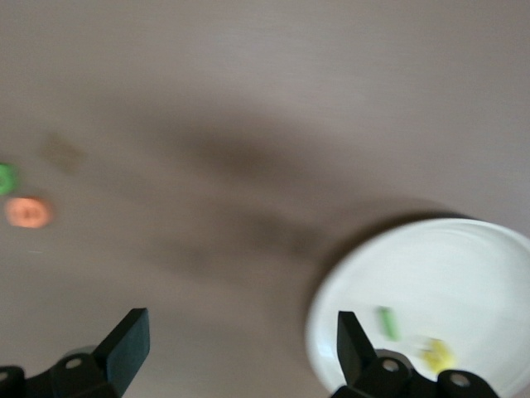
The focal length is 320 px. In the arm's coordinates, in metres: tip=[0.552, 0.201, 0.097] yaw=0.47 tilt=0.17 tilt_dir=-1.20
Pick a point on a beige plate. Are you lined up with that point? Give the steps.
Beige plate: pixel (464, 257)
Spot straight below the gripper: (254, 238)
Offset right in the picture ≈ 0.171 m
Offset up in the picture ≈ -0.016 m
Picture right, in the arm's axes = (cos(yaw), sin(yaw)) = (cos(0.47), sin(0.47)) = (0.892, 0.453)
Picture up, in the arm's axes = (-sin(yaw), cos(yaw)) = (-0.453, 0.892)
Move = offset right × picture right + offset up × picture up = 0.171 × (0.892, 0.453) + (-0.016) × (-0.453, 0.892) = (0.160, 0.063) m
New position = tip + move = (0.552, 0.201) + (0.160, 0.063) = (0.712, 0.264) m
Distance to move = √(0.160² + 0.063²) = 0.172 m
Lined up (within 0.02 m)? 0.172 ≥ 0.02, so no
